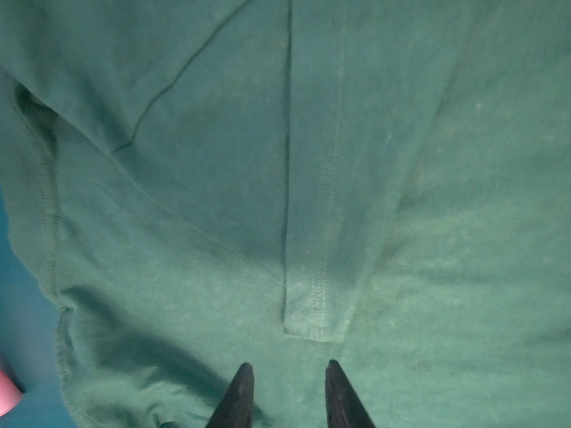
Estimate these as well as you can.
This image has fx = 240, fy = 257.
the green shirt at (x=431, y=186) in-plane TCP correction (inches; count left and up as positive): [-2.7, 2.1]
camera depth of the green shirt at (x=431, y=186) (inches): 4.5
